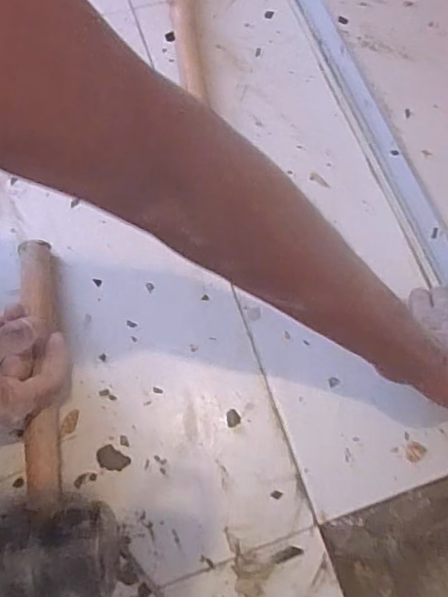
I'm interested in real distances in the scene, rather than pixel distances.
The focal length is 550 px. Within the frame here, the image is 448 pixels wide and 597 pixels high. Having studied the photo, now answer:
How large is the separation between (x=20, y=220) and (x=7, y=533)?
288 mm

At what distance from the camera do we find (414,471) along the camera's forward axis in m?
0.499

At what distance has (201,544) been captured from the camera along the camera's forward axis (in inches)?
18.78

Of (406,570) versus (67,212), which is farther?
(67,212)

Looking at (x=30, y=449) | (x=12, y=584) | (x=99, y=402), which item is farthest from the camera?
(x=99, y=402)

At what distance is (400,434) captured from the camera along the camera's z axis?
508mm

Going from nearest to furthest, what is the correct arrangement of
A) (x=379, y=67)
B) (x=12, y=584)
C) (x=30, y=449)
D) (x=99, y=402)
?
1. (x=12, y=584)
2. (x=30, y=449)
3. (x=99, y=402)
4. (x=379, y=67)

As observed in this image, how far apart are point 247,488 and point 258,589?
0.242 ft

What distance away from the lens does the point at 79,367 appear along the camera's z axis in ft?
1.676

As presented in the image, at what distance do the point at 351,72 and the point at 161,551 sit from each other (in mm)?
502

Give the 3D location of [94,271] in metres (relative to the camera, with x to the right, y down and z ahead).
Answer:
(-0.128, -0.029, 0.539)

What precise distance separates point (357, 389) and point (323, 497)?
97mm

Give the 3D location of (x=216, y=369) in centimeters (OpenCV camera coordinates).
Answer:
(-0.8, 6.4, 51.9)

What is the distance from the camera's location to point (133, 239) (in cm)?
54.9

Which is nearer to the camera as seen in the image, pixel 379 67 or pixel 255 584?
pixel 255 584

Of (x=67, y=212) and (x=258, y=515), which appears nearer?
(x=258, y=515)

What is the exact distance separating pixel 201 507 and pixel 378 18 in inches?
21.14

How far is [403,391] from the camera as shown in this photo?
520 millimetres

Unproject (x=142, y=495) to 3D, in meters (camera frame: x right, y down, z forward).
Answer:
(-0.069, 0.164, 0.484)

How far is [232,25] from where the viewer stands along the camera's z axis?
63.8 centimetres

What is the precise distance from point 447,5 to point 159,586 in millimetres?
656

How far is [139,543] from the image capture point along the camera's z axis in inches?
18.63

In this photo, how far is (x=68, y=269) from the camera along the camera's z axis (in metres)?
0.538
